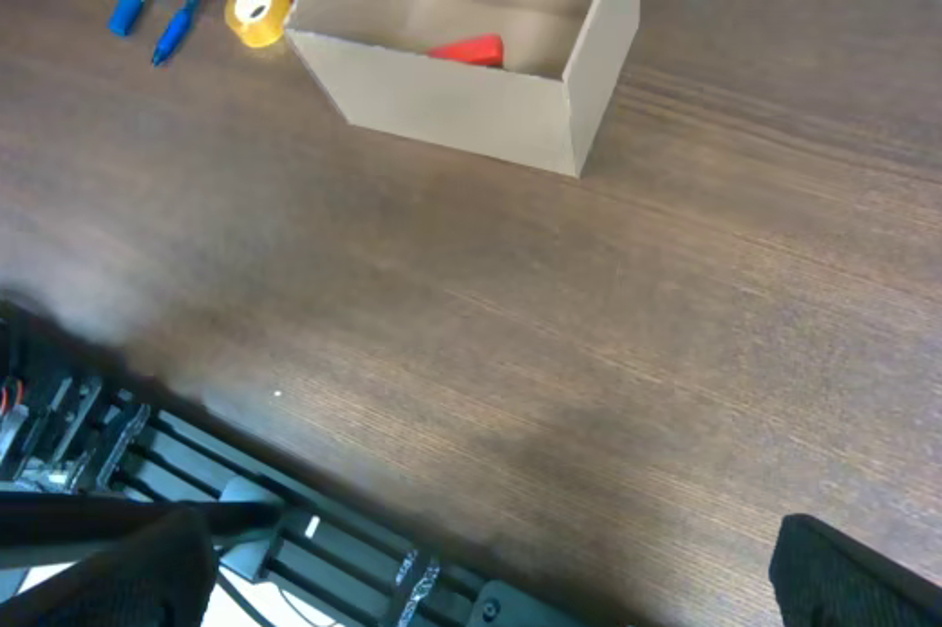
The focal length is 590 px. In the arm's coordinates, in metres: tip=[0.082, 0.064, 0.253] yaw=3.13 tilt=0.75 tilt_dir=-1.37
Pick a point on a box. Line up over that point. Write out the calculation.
Box: pixel (519, 114)
Spot straight below the gripper: (585, 512)
Offset right in the image ≈ -0.029 m
Offset up in the image ≈ 0.240 m
Image right, in the arm's axes = (cos(yaw), sin(yaw)) = (cos(3.13), sin(3.13)) = (-1.000, 0.012)
Image up, in the arm's axes = (-sin(yaw), cos(yaw)) = (-0.012, -1.000)
Move = offset right × image right + offset up × image up = -0.029 × (-1.000, 0.012) + 0.240 × (-0.012, -1.000) = (0.026, -0.240) m
Target = tip + move = (0.082, 0.064) + (0.026, -0.240) = (0.108, -0.176) m
Length of the move = √(0.026² + (-0.240)²) = 0.241 m
Already lined up (within 0.02 m)? 0.241 ≥ 0.02, so no
